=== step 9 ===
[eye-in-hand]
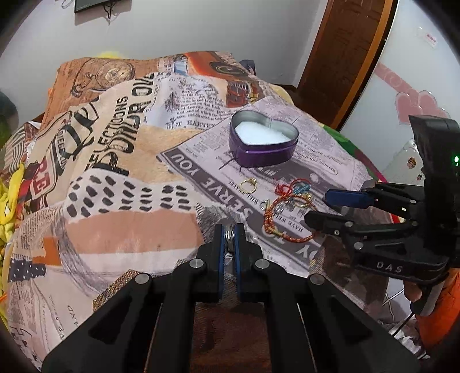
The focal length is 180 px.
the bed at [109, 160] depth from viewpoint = 14.6cm
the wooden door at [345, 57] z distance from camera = 114.3cm
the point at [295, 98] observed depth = 187.0cm
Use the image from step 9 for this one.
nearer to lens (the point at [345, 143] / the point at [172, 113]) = the point at [172, 113]
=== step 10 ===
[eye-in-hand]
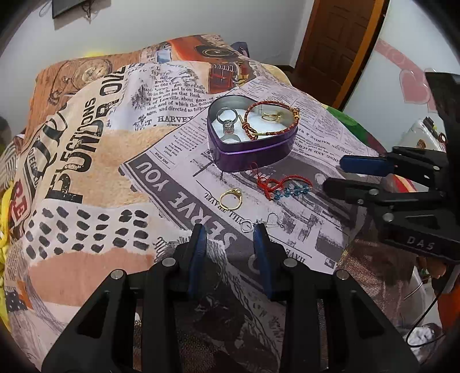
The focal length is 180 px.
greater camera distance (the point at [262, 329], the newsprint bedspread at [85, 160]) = the newsprint bedspread at [85, 160]
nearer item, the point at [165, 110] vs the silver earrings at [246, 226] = the silver earrings at [246, 226]
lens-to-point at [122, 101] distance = 18.7cm
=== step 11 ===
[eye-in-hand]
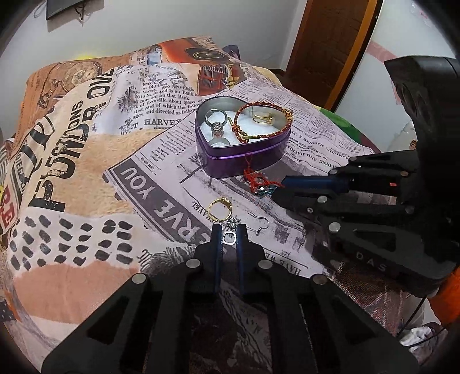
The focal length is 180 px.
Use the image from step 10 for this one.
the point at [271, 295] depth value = 6.1cm
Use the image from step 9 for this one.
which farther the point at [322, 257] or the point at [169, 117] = the point at [169, 117]
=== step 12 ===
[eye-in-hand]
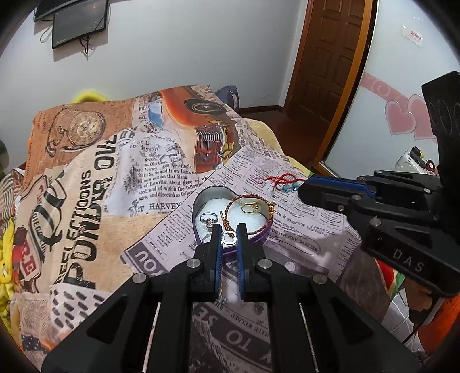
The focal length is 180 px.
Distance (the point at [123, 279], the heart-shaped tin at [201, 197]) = 14.5cm
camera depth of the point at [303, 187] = 12.6cm
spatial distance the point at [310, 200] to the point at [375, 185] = 6.0cm
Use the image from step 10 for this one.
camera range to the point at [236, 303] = 8.8cm
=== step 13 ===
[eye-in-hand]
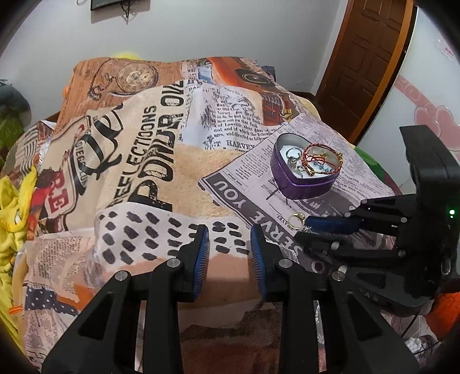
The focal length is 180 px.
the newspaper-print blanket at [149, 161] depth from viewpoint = 16.8cm
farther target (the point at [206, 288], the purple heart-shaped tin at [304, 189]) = the purple heart-shaped tin at [304, 189]
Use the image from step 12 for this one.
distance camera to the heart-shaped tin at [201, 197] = 23.1cm
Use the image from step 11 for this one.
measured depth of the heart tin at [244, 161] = 14.8cm
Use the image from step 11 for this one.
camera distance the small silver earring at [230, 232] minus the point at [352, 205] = 3.8cm
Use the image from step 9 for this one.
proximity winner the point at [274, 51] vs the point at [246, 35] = the point at [246, 35]
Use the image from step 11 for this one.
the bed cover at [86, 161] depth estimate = 13.0cm
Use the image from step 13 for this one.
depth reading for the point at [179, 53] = 99.4cm
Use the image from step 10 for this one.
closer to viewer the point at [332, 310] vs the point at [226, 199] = the point at [332, 310]
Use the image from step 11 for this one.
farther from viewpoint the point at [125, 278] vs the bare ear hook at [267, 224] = the bare ear hook at [267, 224]
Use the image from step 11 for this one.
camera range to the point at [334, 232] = 8.1cm
